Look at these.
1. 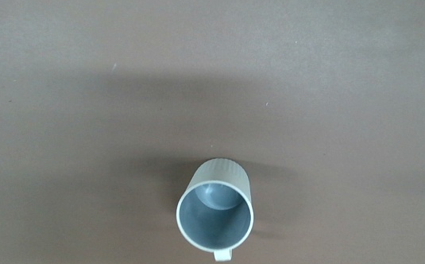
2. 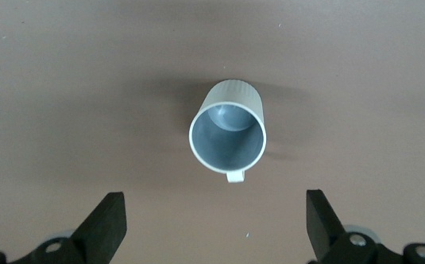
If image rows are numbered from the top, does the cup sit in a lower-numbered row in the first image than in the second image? no
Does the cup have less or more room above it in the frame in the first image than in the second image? more
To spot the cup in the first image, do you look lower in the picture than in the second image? yes
